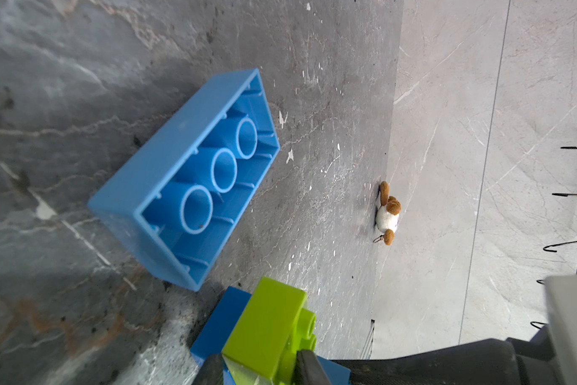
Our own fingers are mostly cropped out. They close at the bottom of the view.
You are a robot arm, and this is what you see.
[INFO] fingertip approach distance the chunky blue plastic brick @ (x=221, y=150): 18 mm.
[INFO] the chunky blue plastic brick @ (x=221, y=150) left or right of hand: Left.
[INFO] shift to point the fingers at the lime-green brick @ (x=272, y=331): Right 4 mm, then up 15 mm.
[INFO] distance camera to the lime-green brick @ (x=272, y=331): 91 mm.
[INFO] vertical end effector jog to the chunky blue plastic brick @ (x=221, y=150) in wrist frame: Up 66 mm.
